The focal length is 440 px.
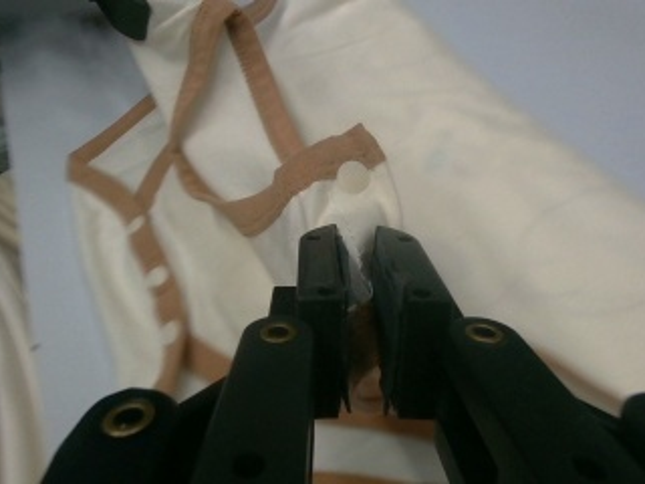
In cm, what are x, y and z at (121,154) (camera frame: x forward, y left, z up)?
(22.1, 10.3, 4.5)

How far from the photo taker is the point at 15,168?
0.221 metres

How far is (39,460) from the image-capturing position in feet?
0.563

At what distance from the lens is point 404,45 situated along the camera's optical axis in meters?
0.256

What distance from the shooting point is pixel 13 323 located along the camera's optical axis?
0.671ft

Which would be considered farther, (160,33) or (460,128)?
(460,128)

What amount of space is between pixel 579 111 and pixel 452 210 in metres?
0.094

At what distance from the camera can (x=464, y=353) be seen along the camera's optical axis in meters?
0.063

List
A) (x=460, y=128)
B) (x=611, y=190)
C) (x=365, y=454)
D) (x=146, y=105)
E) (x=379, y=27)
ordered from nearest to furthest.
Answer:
(x=365, y=454)
(x=611, y=190)
(x=460, y=128)
(x=146, y=105)
(x=379, y=27)

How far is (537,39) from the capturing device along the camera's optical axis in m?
0.255

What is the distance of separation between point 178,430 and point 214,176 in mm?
123

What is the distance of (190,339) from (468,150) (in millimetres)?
151

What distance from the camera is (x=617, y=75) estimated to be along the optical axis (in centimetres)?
23.5

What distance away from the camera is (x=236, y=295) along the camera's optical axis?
175 mm

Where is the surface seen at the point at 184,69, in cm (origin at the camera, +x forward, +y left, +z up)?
(17.1, 5.5, 6.8)

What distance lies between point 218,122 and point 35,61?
0.606 feet

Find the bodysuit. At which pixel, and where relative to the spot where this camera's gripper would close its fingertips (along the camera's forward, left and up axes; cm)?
[510, 232], offset (7.2, -7.2, 1.0)

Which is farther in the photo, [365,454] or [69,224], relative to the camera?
[69,224]

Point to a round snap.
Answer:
(351, 178)
